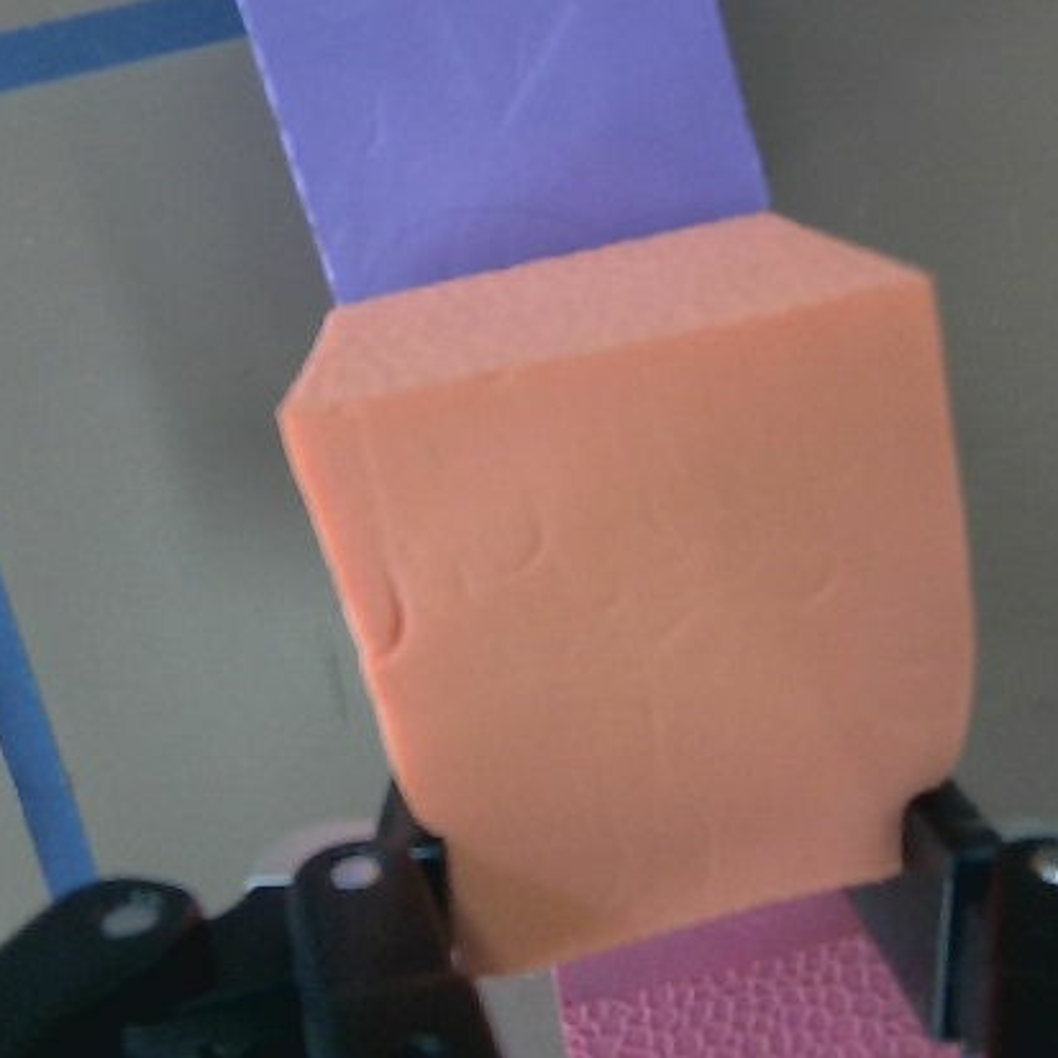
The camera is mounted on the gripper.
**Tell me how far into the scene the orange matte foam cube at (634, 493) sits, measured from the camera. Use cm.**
11.3

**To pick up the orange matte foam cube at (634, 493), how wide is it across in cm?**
6.0

